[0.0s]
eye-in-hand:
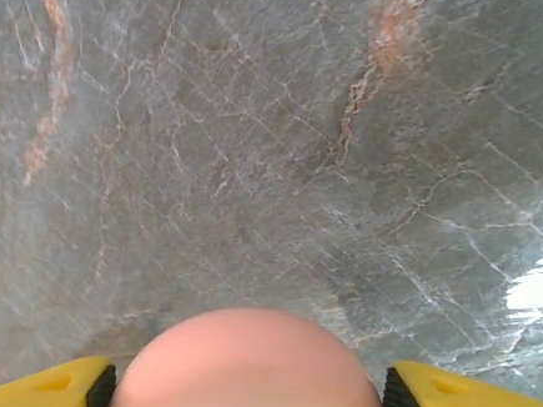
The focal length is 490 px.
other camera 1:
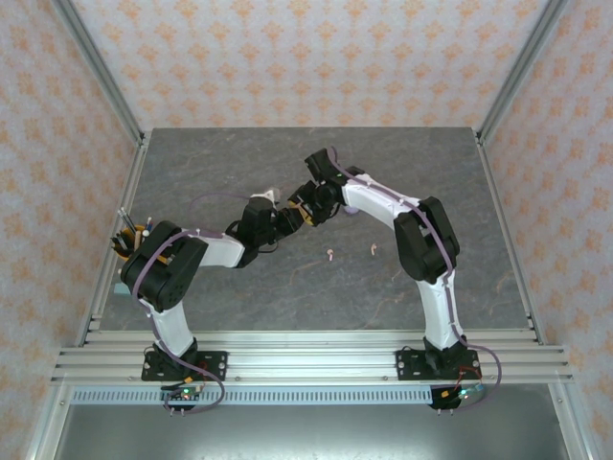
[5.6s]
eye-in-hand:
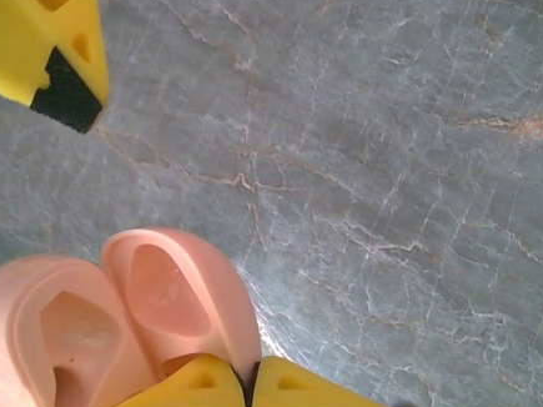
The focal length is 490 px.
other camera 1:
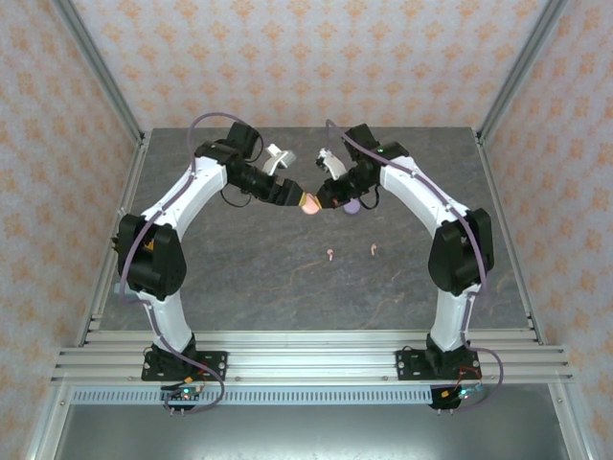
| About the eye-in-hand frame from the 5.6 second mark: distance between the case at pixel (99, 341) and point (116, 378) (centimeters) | 0.7 |
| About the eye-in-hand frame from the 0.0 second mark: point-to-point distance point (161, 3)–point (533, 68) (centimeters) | 9.4 |
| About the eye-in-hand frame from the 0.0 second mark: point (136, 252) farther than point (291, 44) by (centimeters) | 8.3 |
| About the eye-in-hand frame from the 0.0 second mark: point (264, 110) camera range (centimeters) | 13.3 |
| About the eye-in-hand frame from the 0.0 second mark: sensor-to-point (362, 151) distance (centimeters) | 12.4 |
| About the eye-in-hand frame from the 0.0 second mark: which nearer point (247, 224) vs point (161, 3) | point (161, 3) |
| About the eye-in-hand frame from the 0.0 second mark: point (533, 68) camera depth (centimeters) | 9.5 |
